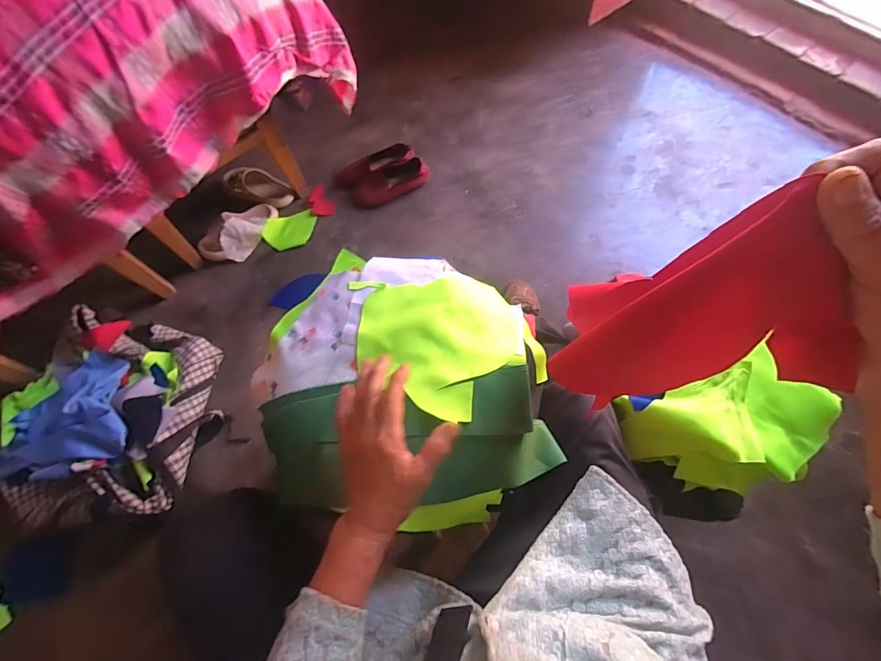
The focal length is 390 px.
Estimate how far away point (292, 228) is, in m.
1.154
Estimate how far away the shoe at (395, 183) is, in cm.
116.7
